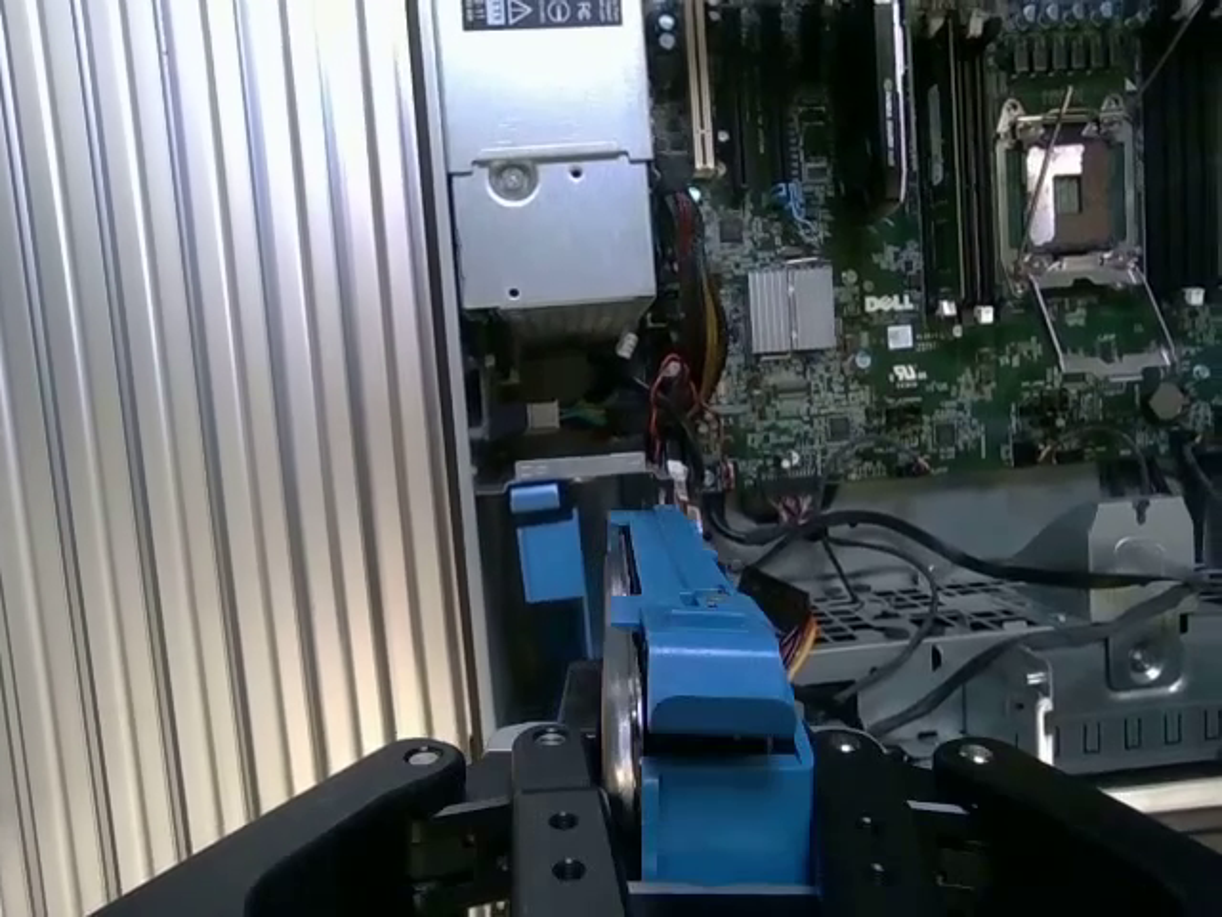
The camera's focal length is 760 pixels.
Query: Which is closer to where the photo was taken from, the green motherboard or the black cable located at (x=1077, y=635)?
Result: black cable
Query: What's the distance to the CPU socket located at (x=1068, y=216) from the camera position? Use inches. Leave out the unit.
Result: 15.5
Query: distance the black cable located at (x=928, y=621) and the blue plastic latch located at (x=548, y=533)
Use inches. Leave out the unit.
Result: 7.3
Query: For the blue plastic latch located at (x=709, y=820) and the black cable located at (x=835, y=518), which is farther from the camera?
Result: black cable
